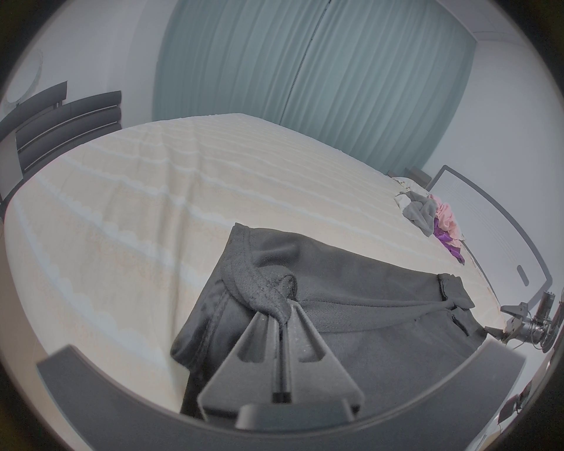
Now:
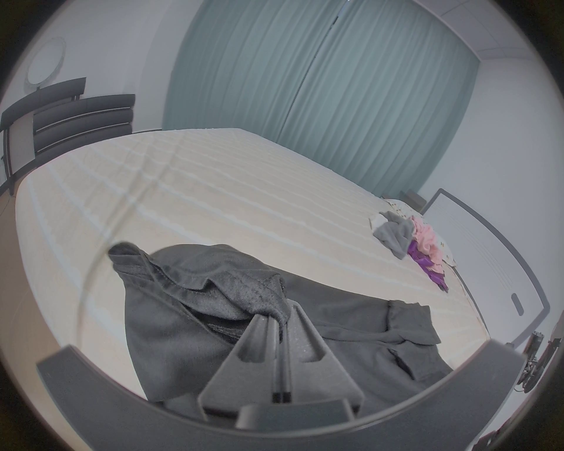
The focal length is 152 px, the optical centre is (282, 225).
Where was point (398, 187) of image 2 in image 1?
[402, 165]
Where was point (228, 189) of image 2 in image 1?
[280, 178]
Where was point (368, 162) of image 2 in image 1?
[373, 141]
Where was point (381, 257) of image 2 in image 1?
[417, 236]
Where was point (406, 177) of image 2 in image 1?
[410, 154]
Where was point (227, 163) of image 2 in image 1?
[259, 150]
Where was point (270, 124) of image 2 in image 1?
[271, 107]
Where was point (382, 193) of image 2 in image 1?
[388, 171]
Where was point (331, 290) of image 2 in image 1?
[407, 271]
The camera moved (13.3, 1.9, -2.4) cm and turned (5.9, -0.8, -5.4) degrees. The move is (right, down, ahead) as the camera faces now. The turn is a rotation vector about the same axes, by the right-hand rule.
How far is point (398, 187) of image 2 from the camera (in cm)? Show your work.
In image 1: (402, 165)
Lens distortion: too large to triangulate
Depth ≈ 144.0 cm
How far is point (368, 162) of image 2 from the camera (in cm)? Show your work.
In image 1: (373, 141)
Lens distortion: too large to triangulate
Depth ≈ 137.5 cm
